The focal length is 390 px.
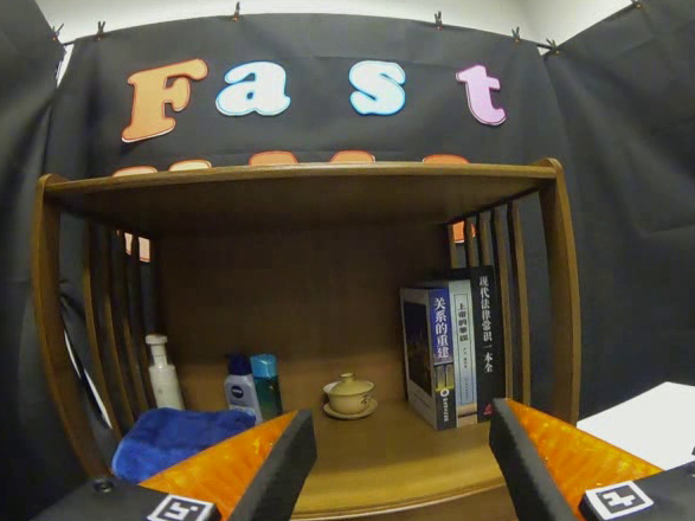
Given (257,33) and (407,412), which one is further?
(257,33)

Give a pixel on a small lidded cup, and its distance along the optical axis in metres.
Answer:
(348,393), 0.609 metres

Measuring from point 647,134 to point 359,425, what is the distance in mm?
1352

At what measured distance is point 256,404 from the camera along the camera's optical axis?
23.51 inches

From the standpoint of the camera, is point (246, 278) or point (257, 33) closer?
point (246, 278)

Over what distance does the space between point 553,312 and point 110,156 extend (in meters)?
1.264

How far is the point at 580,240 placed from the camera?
1226 millimetres

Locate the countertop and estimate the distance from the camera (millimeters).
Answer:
(386, 471), 420 millimeters

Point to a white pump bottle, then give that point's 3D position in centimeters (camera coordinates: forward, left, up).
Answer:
(163, 374), at (55.2, 30.0, -20.8)

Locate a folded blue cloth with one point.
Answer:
(175, 438)

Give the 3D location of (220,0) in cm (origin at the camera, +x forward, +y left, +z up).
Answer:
(122.9, 59.2, 125.5)

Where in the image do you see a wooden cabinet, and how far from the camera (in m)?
(309, 313), 0.712 m

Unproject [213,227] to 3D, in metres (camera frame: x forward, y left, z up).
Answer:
(0.617, 0.223, 0.061)

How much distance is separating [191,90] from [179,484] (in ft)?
4.263

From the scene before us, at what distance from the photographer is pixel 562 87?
1.298 meters

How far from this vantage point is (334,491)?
0.381m

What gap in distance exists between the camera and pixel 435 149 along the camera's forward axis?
116.8 cm

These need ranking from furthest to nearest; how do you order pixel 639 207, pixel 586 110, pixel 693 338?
pixel 586 110 → pixel 639 207 → pixel 693 338

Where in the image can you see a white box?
(682, 424)

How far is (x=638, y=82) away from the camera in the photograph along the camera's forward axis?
0.968m

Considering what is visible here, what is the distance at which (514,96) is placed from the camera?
4.139 feet

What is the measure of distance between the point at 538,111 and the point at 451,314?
1.205 meters

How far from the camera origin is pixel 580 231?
1.233 m
